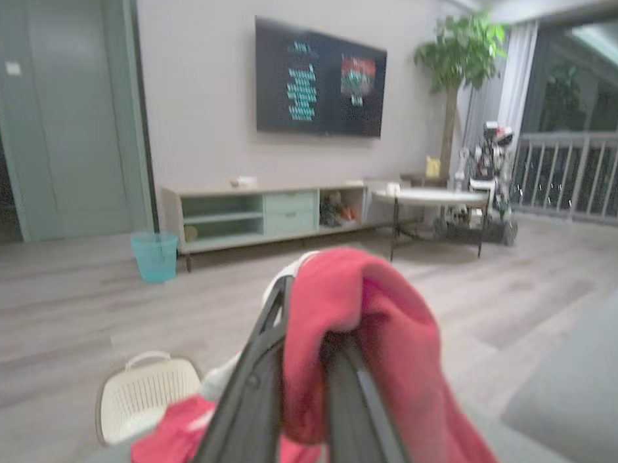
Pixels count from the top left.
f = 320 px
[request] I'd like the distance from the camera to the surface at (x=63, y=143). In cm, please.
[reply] ~267.6 cm
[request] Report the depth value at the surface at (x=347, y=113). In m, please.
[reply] ~2.808 m
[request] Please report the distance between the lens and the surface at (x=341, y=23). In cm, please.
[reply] ~270.9 cm
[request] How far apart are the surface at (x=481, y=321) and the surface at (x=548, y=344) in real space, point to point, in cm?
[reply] ~26.3 cm
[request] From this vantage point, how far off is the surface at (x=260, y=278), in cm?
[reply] ~193.3 cm
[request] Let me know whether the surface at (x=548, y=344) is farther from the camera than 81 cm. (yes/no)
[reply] yes
